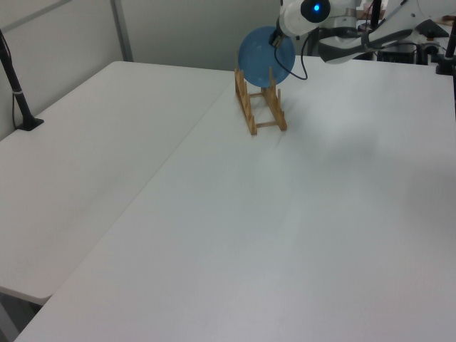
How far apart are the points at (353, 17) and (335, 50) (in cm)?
9.8
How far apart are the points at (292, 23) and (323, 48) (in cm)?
10.4
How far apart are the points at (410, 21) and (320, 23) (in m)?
0.210
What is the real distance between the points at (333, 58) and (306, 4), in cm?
16.0
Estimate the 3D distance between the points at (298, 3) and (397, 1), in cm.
24.3
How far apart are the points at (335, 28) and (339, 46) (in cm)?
4.9
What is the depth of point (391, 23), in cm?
99.0
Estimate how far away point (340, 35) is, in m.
1.120
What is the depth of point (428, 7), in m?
0.916
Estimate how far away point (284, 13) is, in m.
1.185
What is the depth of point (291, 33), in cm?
119.6
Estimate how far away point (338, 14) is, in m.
1.101
